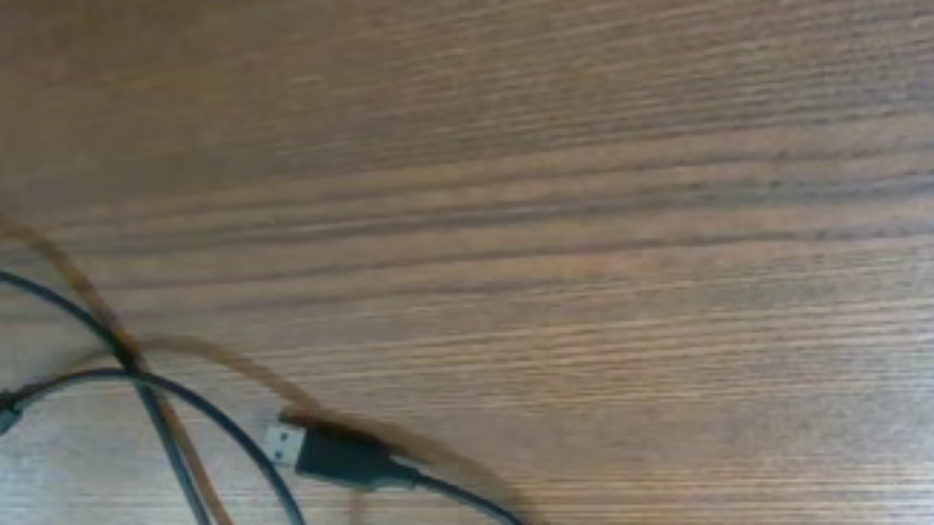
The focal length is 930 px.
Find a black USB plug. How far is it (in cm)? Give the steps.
Position in the image: (325, 451)
Edges: (268, 437), (415, 476)
Span in the image = sqrt((415 - 268)^2 + (476 - 437)^2) = 152 px
True span ≈ 4.7 cm
Distance = focal length * true span / span in the image = 930 * 4.7 / 152 = 28.8 cm
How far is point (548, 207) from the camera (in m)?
0.24
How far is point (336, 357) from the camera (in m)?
0.28
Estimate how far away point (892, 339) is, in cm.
22.9
